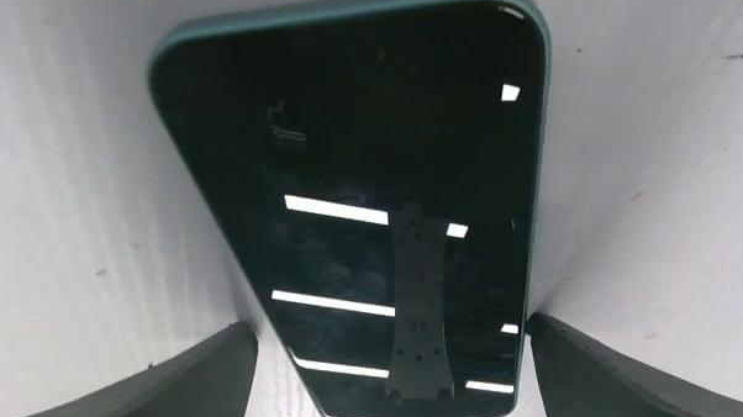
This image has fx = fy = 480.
Estimate the distance between the fingertips and the phone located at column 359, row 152. Answer in cm. Reply in plain English. -> About 6.9 cm straight-line.
